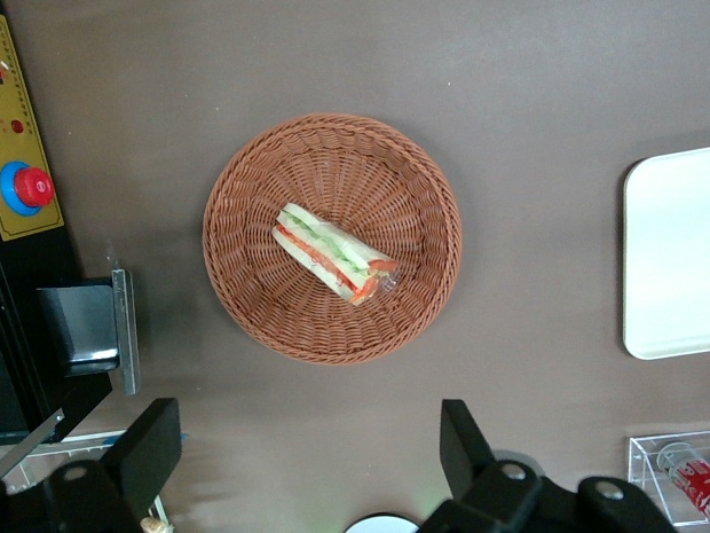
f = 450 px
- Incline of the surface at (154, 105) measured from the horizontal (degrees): 0
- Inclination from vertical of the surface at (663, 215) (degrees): 89
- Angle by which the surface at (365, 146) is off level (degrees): 60
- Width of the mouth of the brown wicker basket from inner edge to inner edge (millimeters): 273
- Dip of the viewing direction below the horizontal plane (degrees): 72
